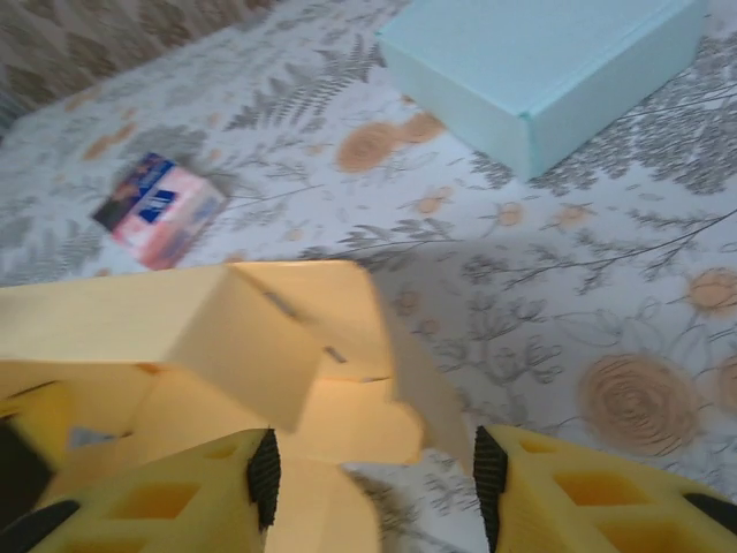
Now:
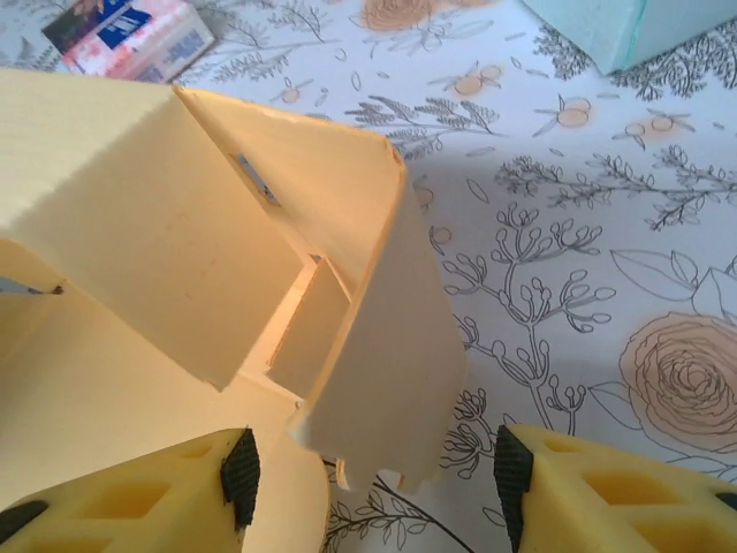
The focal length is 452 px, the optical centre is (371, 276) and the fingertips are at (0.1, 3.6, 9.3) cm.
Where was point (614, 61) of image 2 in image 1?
[529, 172]
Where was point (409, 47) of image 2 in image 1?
[378, 182]
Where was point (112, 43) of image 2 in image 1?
[150, 219]
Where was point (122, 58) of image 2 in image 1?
[161, 230]
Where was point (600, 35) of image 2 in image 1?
[513, 157]
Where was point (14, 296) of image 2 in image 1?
[93, 446]
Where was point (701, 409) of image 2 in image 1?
[640, 426]
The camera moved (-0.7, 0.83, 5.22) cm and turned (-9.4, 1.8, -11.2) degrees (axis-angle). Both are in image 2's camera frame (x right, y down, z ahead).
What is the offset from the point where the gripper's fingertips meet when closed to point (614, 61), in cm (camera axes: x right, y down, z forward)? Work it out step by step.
In image 1: (529, 172)
Lens distortion: small
Corrected for the turn = (529, 172) rotated by (9.4, -1.8, 11.2) degrees = (545, 126)
Disparity in x = 545 - 614 = -69 px
Pixels from centre = 545 - 371 = 174 px
Depth = (focal length · move right - pixels from centre · move ahead) / disparity = (452 · (-0.7) - 174 · 5.22) / (-69) = (-316.4 - 908.28) / (-69) = -1224.68 / (-69) = 17.7 cm
Right of the camera ≈ 9.7 cm
Down from the camera ≈ -8.5 cm
From the fingertips = (right, down, depth) - fingertips = (9.7, -8.5, 17.7) - (0.1, 3.6, 9.3) = (9.6, -12.1, 8.4) cm
Between the fingers? no
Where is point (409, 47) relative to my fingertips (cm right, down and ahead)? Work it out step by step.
In image 1: (378, 182)
Lens distortion: small
Corrected for the turn = (378, 182) rotated by (9.4, -1.8, 11.2) degrees = (390, 104)
Disparity in y = 104 - 47 = 57 px
Pixels from centre = 104 - 276 = -172 px
Depth = (focal length · move down - pixels from centre · move ahead) / disparity = (452 · 0.83 - (-172) · 5.22) / 57 = (375.16 - (-897.84)) / 57 = 1273 / 57 = 22.3 cm
Right of the camera = (x - centre x) · depth / focal length = (409 - 371) · 22.3 / 452 = 1.9 cm
Down from the camera = (y - centre y) · depth / focal length = (47 - 276) · 22.3 / 452 = -11.3 cm
From the fingertips = (right, down, depth) - fingertips = (1.9, -11.3, 22.3) - (0.1, 3.6, 9.3) = (1.8, -14.9, 13.0) cm
Between the fingers? no
